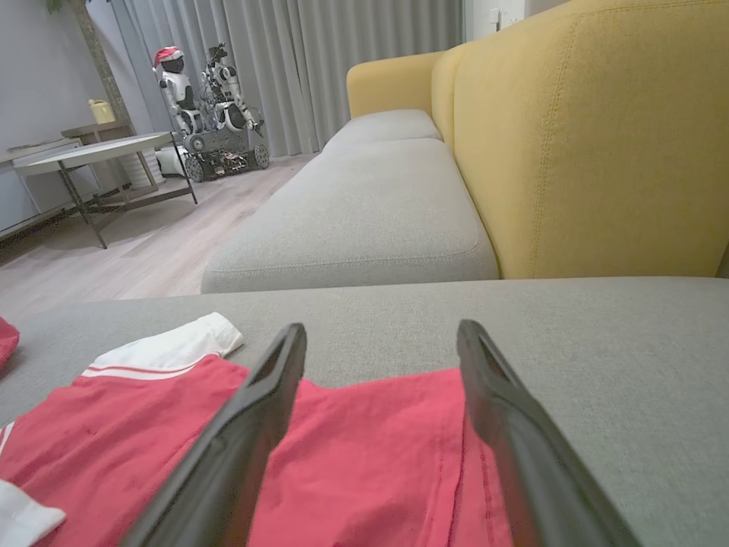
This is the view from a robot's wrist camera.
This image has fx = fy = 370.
I'd like the distance from the camera to the table at x=94, y=153. (Unit: meters)
Estimated at 1.93 meters.

How far into the scene is the hem at x=376, y=456, counting from the camera? (Unit: meters)
That's 0.24 meters.

Could you tell me how far apart the table at x=94, y=153 and the hem at x=376, y=456 really are? (Unit: meters)
About 2.29 meters apart.

So how far away from us is pixel x=125, y=165 in this picture? (Unit: meters)
I'd say 3.16 meters.

distance camera pixel x=52, y=92
(Unit: meters)
Around 2.76 meters.

Tell me how far into the scene pixel x=379, y=114 sits, measured from the camera. (Unit: meters)
Roughly 2.57 meters from the viewpoint.

